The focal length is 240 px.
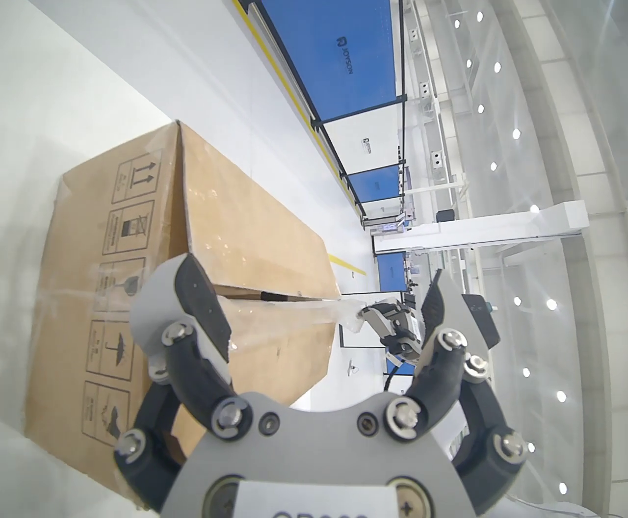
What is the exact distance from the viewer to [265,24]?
166.8cm

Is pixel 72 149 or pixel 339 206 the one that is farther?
pixel 339 206

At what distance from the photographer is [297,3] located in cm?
153.8

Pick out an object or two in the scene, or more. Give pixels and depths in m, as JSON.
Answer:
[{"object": "box", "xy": [246, 230], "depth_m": 0.206}]

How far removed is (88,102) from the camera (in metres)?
0.230

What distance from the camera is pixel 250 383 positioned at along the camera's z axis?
0.656ft

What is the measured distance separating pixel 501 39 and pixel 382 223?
4.303 metres

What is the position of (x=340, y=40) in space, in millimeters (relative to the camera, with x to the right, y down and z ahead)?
(177, -1755, 1788)

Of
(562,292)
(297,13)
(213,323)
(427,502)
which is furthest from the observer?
(562,292)

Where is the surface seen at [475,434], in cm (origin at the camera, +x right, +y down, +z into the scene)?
(4.7, 5.3, 6.7)

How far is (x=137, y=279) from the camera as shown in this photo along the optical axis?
0.137 m

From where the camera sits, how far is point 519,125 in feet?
13.909

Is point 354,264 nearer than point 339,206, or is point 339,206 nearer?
point 339,206

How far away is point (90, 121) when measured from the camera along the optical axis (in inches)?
9.14

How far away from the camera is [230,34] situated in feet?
4.437

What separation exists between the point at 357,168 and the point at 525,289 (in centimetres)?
478.0

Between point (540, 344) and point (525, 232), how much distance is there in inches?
90.80

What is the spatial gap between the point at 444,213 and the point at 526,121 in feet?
7.334
